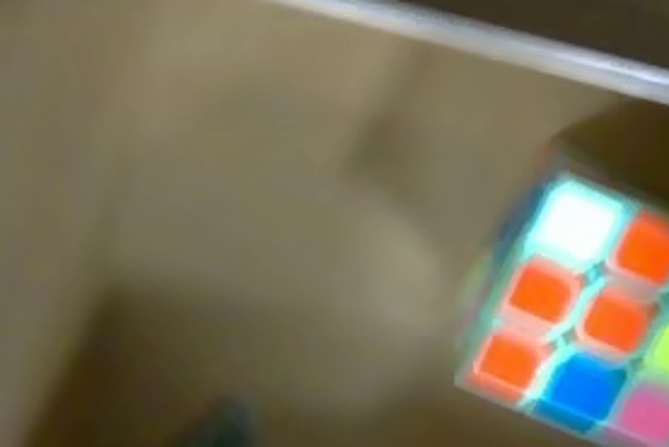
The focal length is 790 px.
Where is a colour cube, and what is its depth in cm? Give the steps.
Pixel: (617, 286)
Opposite edges: (553, 421), (656, 205)
Size in pixels = sqrt((656 - 553)^2 + (421 - 205)^2) = 239 px
Physical size: about 6.2 cm
Depth = focal length * physical size / size in pixels = 790 * 6.2 / 239 = 20.5 cm
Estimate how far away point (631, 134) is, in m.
0.242
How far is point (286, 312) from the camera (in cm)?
25.5
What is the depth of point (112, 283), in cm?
25.6
